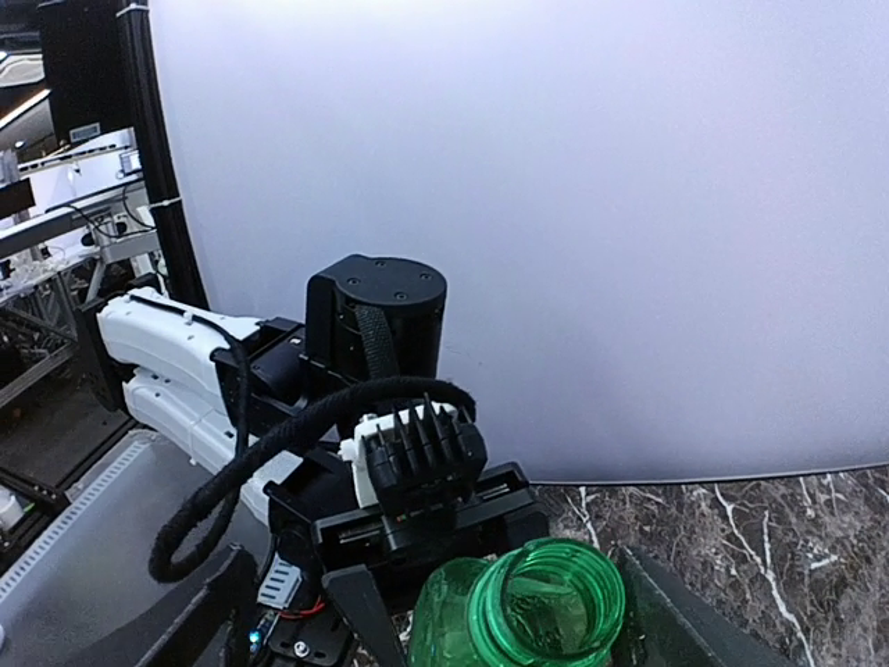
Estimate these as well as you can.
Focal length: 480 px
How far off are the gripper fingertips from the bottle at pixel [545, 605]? Roughly 2.5 cm
